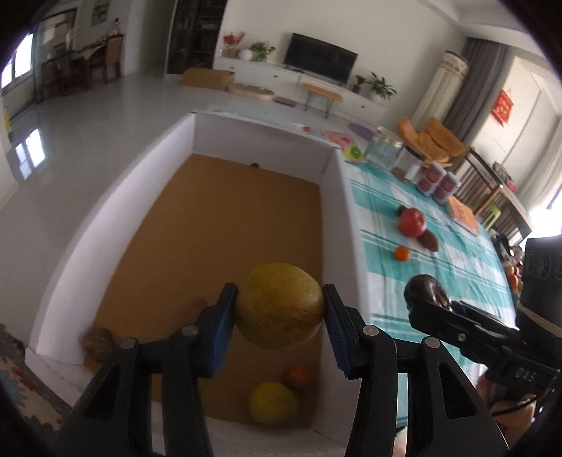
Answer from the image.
How wide must the gripper open to fit around the yellow pear-like fruit at <279, 305> in cm? Leave out the unit.
Answer:
4.2
Hey, which is nearer the camera, the small orange fruit at <299, 377> or the white-walled box?
Answer:
small orange fruit
Which is closer: the yellow pear-like fruit at <279, 305>, the orange book?
Answer:
yellow pear-like fruit
